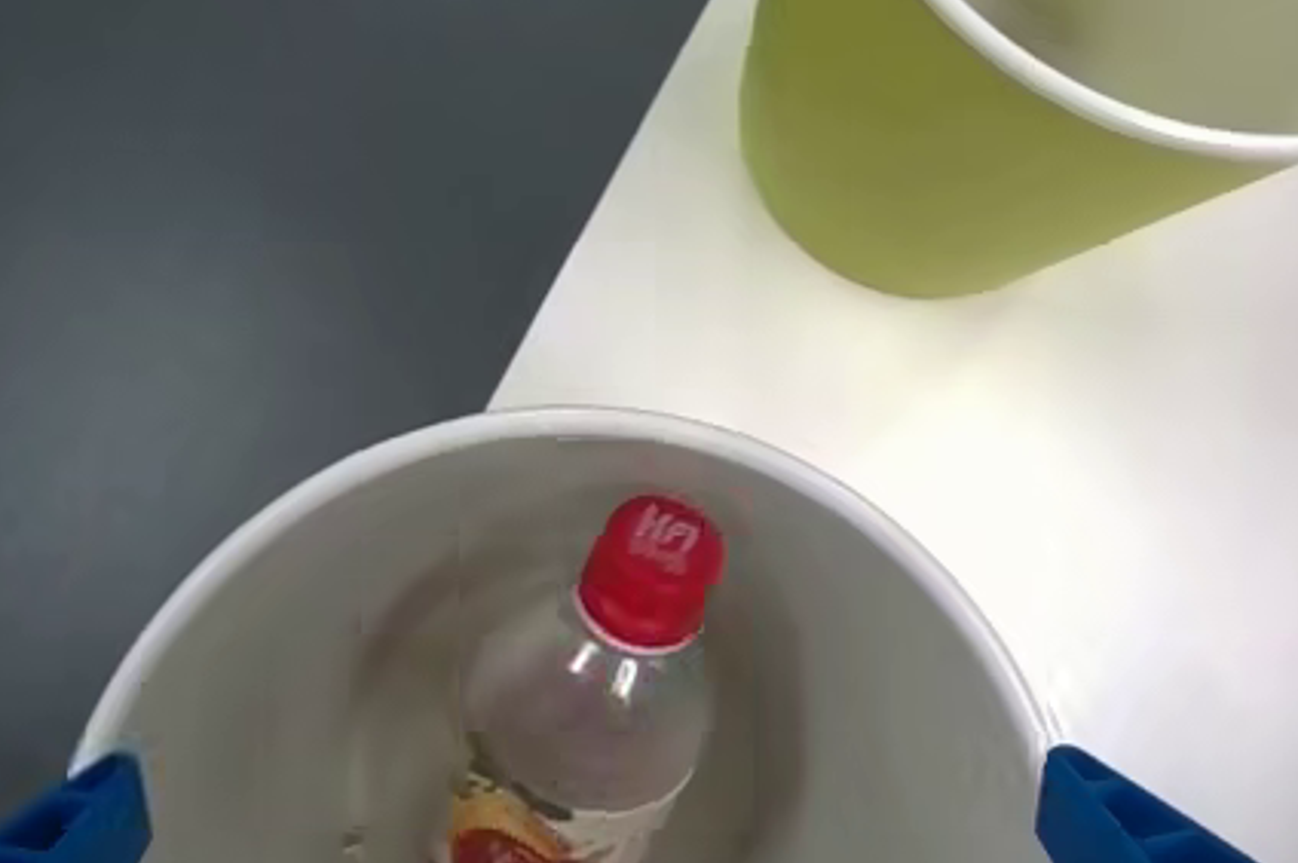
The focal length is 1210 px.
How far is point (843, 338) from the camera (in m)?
0.501
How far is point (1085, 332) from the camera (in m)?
0.507
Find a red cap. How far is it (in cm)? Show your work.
Pixel: (650, 570)
Endpoints: (624, 644), (678, 500)
Span in the image = √((678 - 624)² + (644 - 500)²) = 154 px
True span ≈ 4.1 cm
Distance from the camera = focal length × true span / span in the image = 1210 × 4.1 / 154 = 32.2 cm
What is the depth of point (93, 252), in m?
0.477
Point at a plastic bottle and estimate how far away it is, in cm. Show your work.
Pixel: (577, 732)
Endpoints: (467, 725), (688, 771)
Span in the image = √((688 - 467)² + (771 - 725)²) = 226 px
True span ≈ 6.3 cm
Distance from the camera = focal length × true span / span in the image = 1210 × 6.3 / 226 = 33.7 cm
